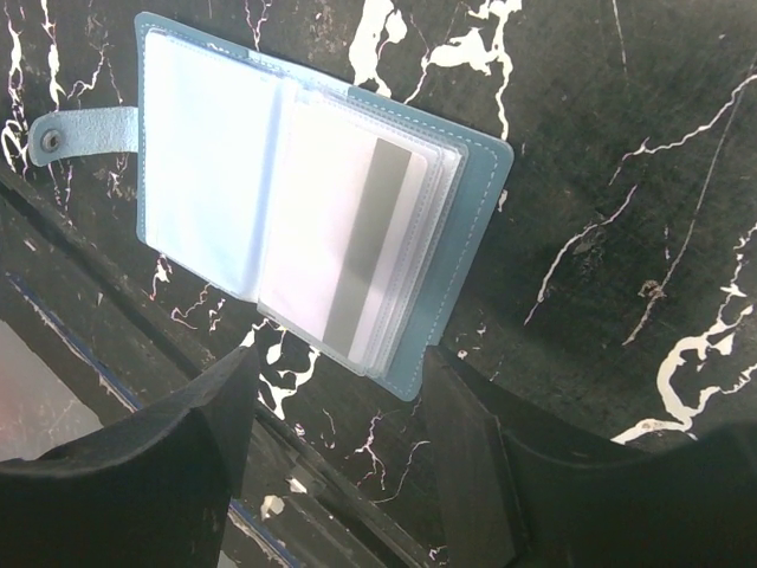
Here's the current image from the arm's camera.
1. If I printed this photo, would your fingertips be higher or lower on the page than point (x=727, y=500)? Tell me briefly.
The fingertips are higher in the photo.
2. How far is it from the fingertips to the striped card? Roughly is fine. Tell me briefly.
About 48 millimeters.
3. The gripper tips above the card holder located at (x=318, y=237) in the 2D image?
No.
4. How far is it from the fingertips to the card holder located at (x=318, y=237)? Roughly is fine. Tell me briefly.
About 56 millimeters.
